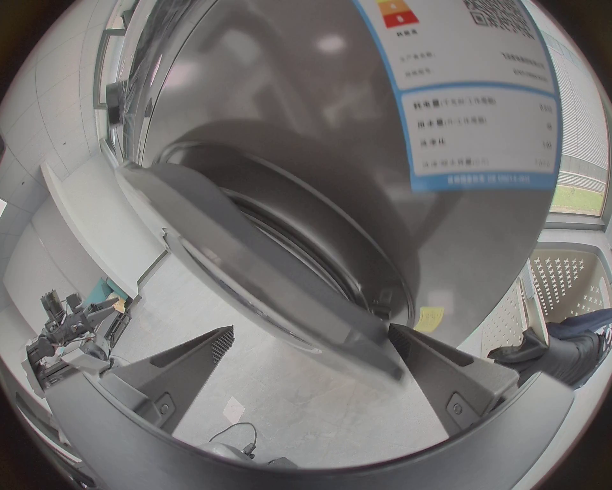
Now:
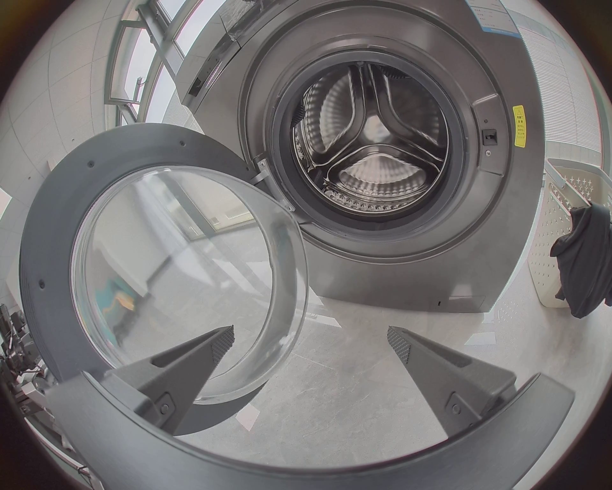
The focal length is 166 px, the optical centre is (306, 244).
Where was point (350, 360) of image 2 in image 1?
[292, 391]
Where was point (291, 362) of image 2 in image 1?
[250, 384]
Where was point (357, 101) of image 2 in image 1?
hidden
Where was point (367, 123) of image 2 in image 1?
hidden
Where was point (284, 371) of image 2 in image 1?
[244, 391]
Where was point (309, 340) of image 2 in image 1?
[265, 368]
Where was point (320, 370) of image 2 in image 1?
[269, 395]
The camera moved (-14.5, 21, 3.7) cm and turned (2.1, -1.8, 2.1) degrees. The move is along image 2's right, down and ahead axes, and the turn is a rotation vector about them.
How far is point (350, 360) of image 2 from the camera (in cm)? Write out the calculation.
Match in image 1: (292, 391)
Lens distortion: too large to triangulate
Depth ≈ 42.4 cm
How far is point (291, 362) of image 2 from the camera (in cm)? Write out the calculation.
Match in image 1: (250, 384)
Lens distortion: too large to triangulate
Depth ≈ 49.2 cm
